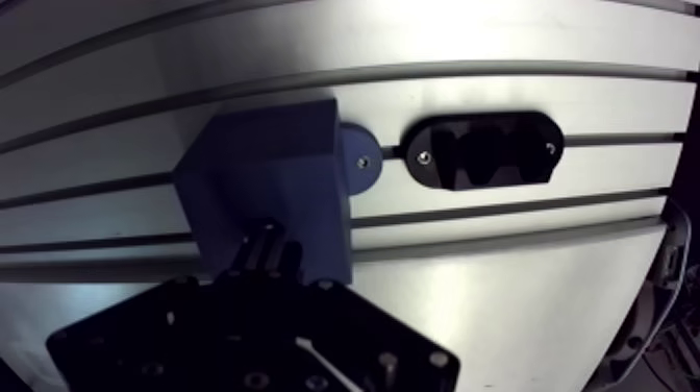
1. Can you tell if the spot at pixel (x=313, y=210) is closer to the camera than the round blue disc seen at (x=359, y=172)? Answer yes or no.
Yes.
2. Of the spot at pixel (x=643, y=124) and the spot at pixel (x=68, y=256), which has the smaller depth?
spot at pixel (x=643, y=124)
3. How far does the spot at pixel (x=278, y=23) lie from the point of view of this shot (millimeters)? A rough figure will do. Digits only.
194
